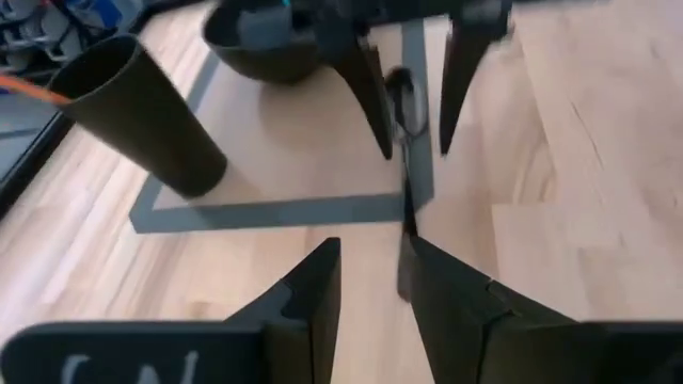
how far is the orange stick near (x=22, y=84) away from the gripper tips 10.1 inches
